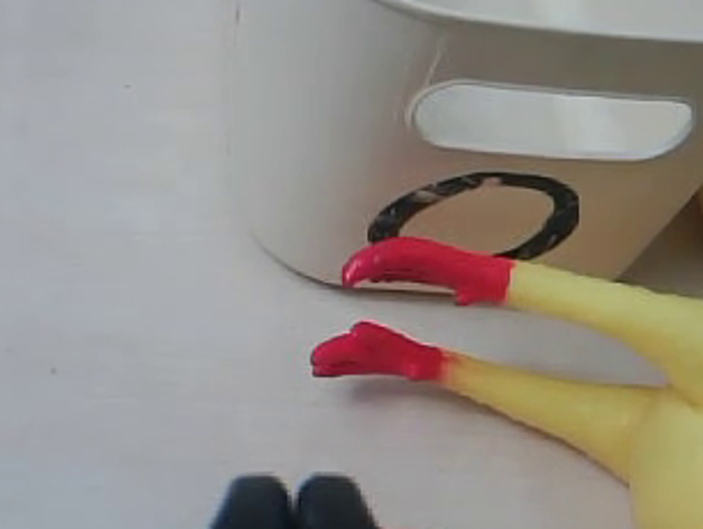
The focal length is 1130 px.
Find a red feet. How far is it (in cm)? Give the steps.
Pixel: (479, 277)
Edge pixels: (354, 257), (506, 282)
Span in pixels = sqrt((506 - 354)^2 + (282 - 257)^2) = 154 px
Real span ≈ 4.4 cm
Depth = focal length * real span / span in pixels = 1130 * 4.4 / 154 = 32.3 cm
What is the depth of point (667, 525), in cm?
31.3
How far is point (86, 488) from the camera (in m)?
0.343
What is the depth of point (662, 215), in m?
0.368
